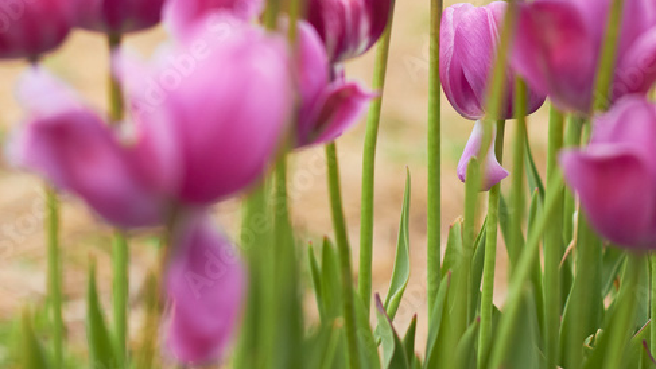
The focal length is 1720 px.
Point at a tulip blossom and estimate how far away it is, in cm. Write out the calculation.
Location: (163, 125)
Opposite edges: (12, 163), (290, 85)
Span in the image = √((290 - 12)² + (163 - 85)²) = 289 px
Actual span ≈ 11.8 cm
Distance = focal length · actual span / span in the image = 1720 · 11.8 / 289 = 70.2 cm
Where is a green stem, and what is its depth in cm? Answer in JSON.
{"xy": [433, 139], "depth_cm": 89.2}
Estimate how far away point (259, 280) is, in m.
0.753
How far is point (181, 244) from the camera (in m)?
0.711
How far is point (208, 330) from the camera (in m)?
0.702
